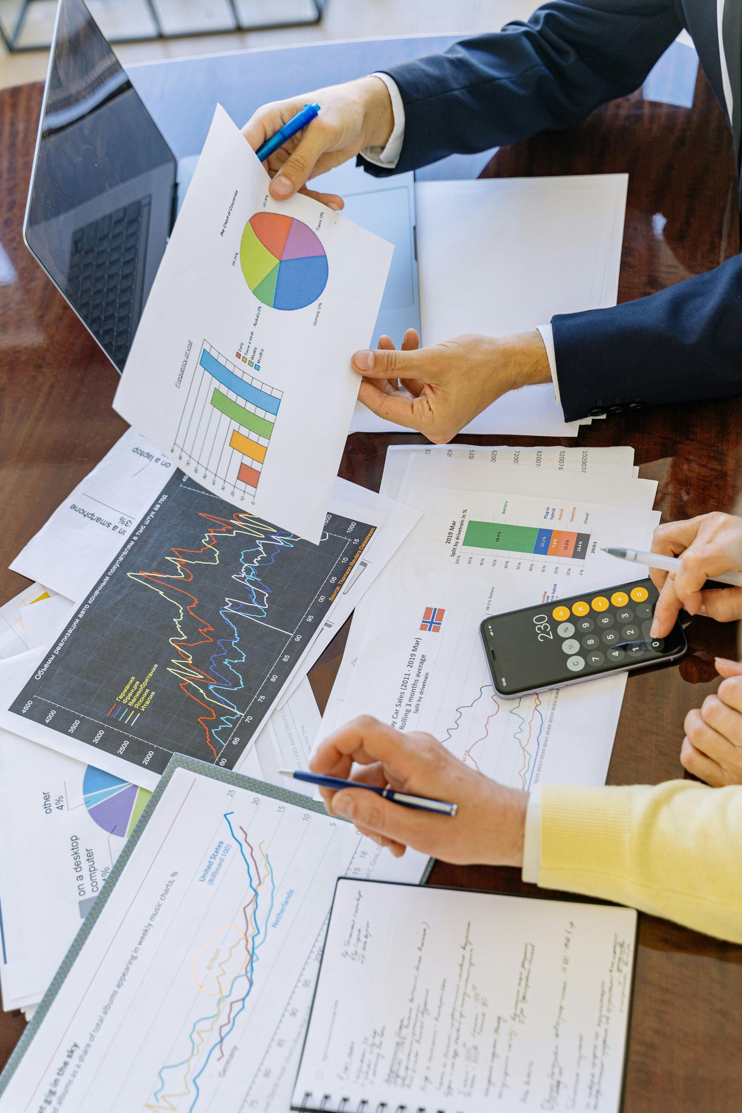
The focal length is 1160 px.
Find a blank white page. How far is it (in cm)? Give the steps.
Position in the image: (515, 272)
Endpoints: (462, 430), (560, 176)
Size in the image = √((560 - 462)² + (430 - 176)²) = 272 px
Actual size ≈ 23.7 cm
Depth = focal length × actual size / size in the image = 1160 × 23.7 / 272 = 101.1 cm
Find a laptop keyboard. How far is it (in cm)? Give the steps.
Position in the image: (109, 274)
Endpoints: (111, 358), (118, 209)
Size in the image = √((118 - 111)² + (358 - 209)²) = 149 px
Actual size ≈ 11.8 cm
Depth = focal length × actual size / size in the image = 1160 × 11.8 / 149 = 91.9 cm
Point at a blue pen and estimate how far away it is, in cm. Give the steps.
Position in the image: (376, 789)
Endpoints: (278, 771), (456, 811)
Size in the image = √((456 - 278)² + (811 - 771)²) = 182 px
Actual size ≈ 11.3 cm
Depth = focal length × actual size / size in the image = 1160 × 11.3 / 182 = 72.0 cm
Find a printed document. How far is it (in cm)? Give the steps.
Position in the image: (254, 337)
Endpoints: (224, 110), (254, 511)
Size in the image = √((254 - 224)² + (511 - 110)²) = 402 px
Actual size ≈ 27.8 cm
Depth = focal length × actual size / size in the image = 1160 × 27.8 / 402 = 80.2 cm
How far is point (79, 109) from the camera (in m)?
0.889
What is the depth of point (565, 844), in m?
0.715
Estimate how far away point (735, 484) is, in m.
0.866
